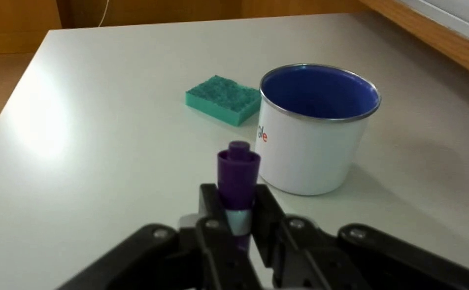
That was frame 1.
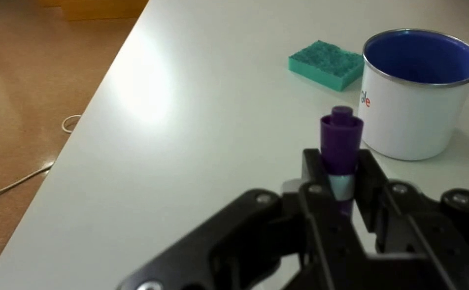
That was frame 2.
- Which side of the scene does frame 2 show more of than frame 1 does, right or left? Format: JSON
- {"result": "left"}
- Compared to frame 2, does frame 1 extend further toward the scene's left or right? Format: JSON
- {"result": "right"}
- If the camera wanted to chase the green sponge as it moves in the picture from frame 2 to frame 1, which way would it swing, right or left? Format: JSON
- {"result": "left"}
